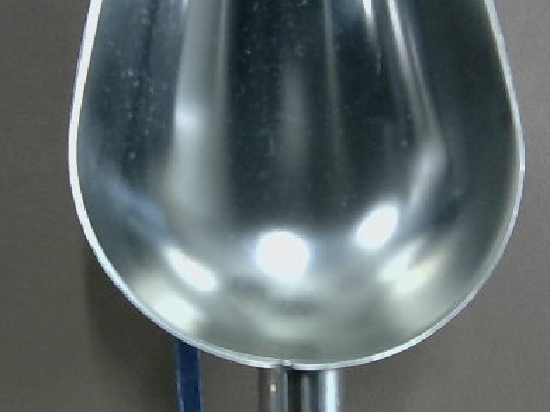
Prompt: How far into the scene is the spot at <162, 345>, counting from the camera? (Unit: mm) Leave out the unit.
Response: 182

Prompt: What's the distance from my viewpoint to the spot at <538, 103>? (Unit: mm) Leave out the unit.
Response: 191

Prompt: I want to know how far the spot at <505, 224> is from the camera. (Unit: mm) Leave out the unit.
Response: 155

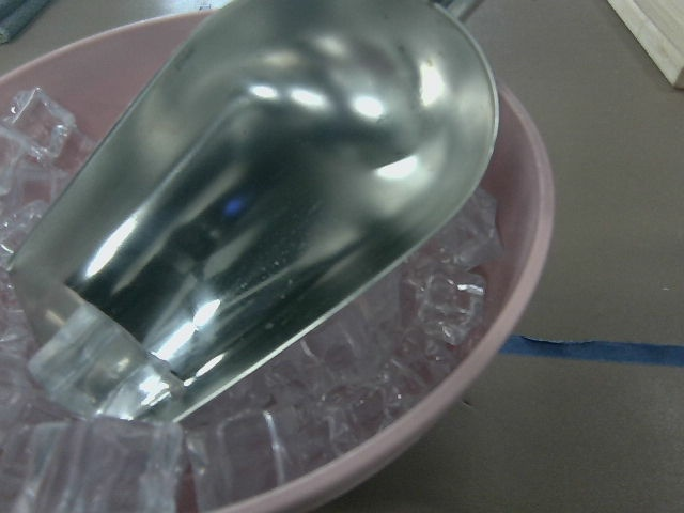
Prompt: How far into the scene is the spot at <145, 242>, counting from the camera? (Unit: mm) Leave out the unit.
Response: 146

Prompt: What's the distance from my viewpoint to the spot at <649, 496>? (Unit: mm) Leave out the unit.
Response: 176

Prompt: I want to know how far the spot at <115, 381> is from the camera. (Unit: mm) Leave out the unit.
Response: 132

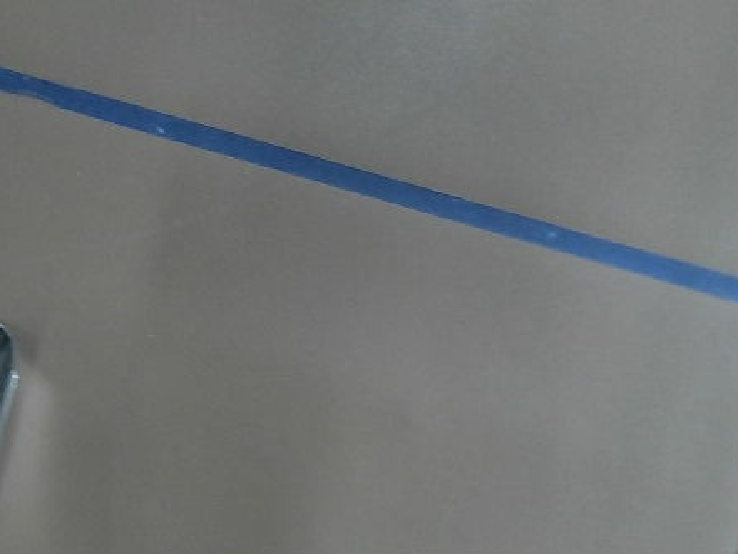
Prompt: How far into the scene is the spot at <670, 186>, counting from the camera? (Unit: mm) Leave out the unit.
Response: 341

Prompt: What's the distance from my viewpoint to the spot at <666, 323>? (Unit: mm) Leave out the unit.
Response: 335

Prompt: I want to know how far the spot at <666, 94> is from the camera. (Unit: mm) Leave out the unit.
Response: 344

